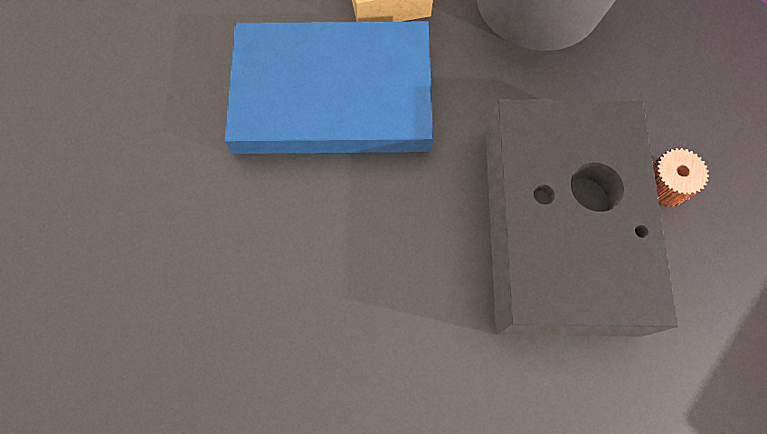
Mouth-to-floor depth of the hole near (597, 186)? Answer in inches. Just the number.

1.0

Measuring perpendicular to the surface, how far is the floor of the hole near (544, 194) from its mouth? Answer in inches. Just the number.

0.4

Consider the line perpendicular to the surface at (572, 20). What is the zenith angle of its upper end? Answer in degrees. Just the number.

86

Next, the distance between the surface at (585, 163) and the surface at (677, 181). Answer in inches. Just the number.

2.7

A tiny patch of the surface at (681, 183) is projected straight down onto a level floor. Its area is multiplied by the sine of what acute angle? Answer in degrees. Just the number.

90

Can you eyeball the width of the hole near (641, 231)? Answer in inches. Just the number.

0.3

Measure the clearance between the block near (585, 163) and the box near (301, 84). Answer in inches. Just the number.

1.5

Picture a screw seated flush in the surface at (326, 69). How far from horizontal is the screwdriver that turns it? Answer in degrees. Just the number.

90

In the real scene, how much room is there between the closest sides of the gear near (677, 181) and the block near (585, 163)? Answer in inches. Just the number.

0.6

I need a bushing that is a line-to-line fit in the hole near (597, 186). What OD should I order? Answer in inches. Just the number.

1.2

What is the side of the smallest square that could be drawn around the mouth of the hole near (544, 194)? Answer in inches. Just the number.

0.5

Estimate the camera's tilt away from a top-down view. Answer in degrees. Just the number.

19

